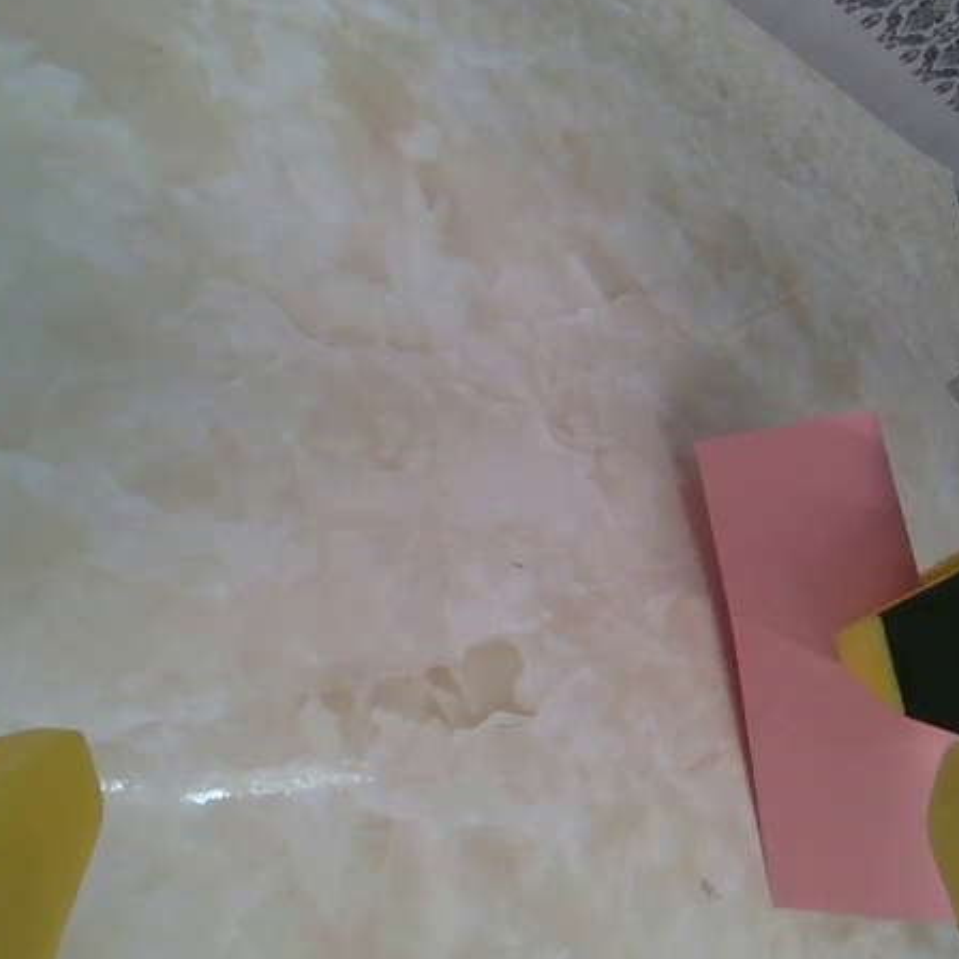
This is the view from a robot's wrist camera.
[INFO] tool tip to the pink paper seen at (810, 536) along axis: 225 mm
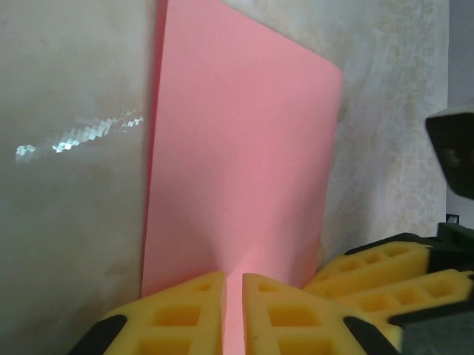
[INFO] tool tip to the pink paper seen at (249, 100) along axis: 33 mm
